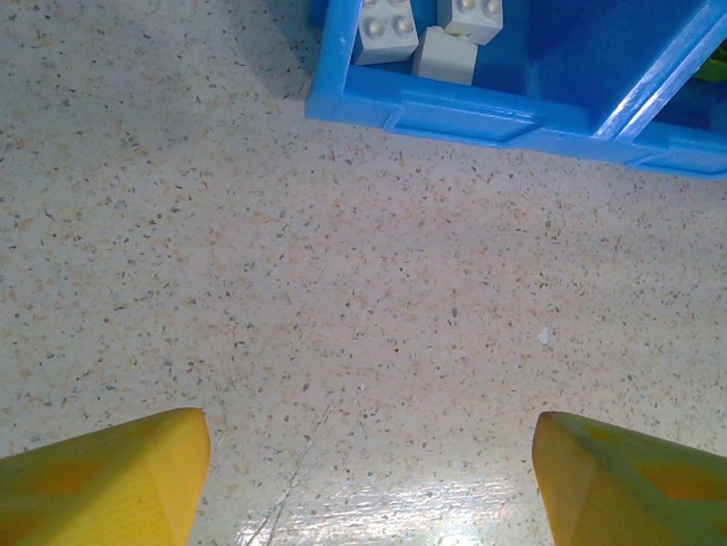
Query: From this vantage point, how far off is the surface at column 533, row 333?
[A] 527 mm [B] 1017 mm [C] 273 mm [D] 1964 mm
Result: [C] 273 mm
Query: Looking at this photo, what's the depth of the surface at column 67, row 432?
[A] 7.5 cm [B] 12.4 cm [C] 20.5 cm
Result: [C] 20.5 cm
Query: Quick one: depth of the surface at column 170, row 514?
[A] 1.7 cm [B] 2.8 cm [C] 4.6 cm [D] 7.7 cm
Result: [D] 7.7 cm
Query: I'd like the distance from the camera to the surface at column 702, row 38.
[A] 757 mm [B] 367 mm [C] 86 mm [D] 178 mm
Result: [D] 178 mm
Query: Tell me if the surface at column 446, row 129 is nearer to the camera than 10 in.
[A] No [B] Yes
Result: [B] Yes
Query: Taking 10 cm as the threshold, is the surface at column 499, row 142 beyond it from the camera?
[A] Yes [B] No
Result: [A] Yes
